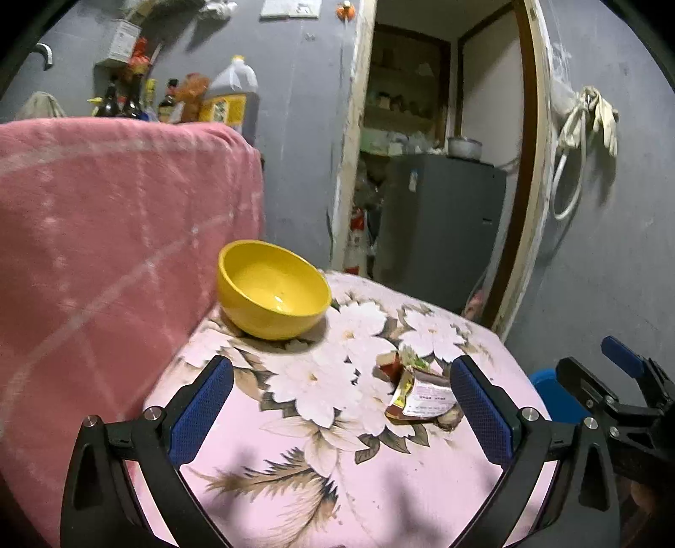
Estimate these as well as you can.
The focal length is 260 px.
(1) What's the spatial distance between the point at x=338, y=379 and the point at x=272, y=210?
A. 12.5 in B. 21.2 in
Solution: B
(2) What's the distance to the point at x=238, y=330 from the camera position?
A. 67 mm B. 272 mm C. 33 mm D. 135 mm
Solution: B
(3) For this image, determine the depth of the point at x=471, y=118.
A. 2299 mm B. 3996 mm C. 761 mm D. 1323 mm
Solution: D
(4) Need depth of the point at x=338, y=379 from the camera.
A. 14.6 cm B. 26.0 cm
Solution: B
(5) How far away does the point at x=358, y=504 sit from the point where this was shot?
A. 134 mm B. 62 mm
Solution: A
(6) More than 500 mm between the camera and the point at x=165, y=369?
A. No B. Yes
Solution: A
